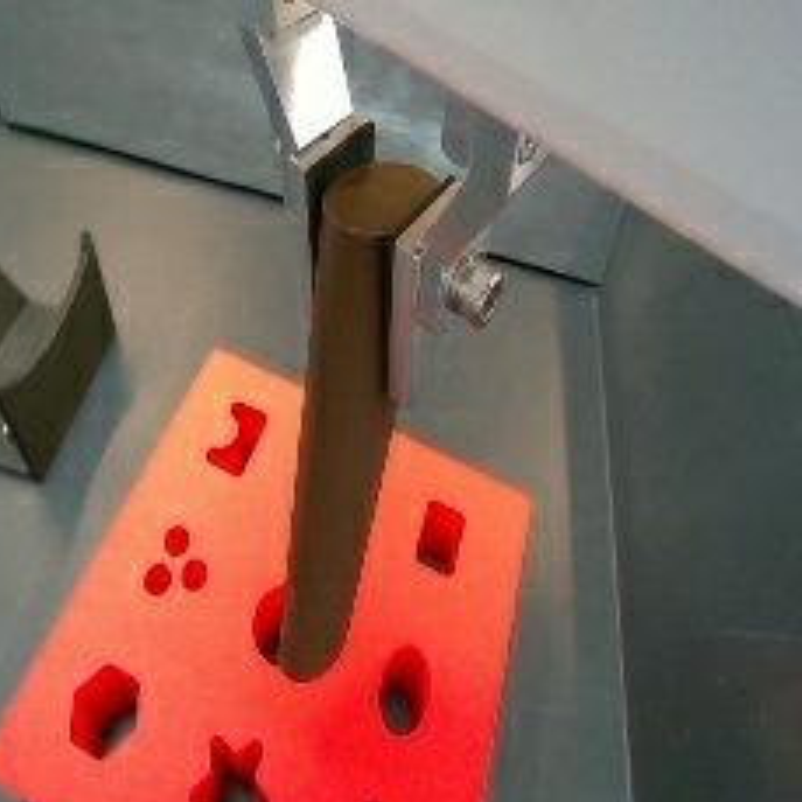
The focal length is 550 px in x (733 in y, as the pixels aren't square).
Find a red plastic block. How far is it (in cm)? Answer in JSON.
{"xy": [159, 723], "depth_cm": 27.1}
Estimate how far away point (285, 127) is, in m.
0.12
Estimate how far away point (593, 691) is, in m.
0.35
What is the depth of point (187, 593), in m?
0.30
